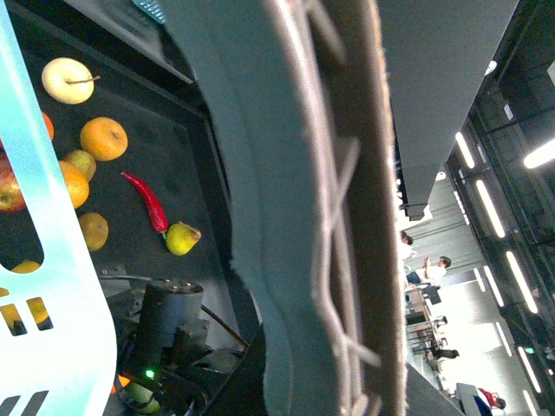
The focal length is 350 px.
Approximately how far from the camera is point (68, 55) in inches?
24.15

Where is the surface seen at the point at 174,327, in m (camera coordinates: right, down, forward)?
(-0.107, 0.121, 0.363)

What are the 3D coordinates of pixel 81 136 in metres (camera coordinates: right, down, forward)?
(-0.346, -0.134, 0.610)

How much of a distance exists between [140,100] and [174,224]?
0.992 ft

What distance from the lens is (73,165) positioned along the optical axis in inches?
20.44

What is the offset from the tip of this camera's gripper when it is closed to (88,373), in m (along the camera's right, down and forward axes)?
(-0.119, 0.073, 0.099)

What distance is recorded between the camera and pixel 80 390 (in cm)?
19.9

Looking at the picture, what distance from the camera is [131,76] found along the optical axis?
2.377 feet

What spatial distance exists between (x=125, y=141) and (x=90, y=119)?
0.282 ft

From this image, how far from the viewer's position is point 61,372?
0.670 feet

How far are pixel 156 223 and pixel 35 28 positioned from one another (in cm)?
38.7

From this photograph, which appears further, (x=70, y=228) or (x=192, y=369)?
(x=192, y=369)

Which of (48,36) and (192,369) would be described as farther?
(48,36)

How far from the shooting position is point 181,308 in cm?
36.7

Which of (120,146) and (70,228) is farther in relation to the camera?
(120,146)

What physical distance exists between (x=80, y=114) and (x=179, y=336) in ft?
1.625

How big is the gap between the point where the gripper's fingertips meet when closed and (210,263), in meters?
0.789

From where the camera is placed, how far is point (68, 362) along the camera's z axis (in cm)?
20.3

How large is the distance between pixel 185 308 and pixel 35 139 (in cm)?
24.3

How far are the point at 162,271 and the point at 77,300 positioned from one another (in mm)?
526

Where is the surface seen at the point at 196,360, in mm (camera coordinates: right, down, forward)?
(-85, 157, 366)

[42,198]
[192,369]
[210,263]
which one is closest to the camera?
[42,198]

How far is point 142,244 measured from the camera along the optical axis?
682 mm

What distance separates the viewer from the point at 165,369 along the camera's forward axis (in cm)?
35.5

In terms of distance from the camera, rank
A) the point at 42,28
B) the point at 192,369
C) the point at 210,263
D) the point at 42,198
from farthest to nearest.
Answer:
the point at 210,263 → the point at 42,28 → the point at 192,369 → the point at 42,198

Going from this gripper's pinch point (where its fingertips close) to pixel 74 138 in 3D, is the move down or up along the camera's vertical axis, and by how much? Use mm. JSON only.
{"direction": "up", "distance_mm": 153}
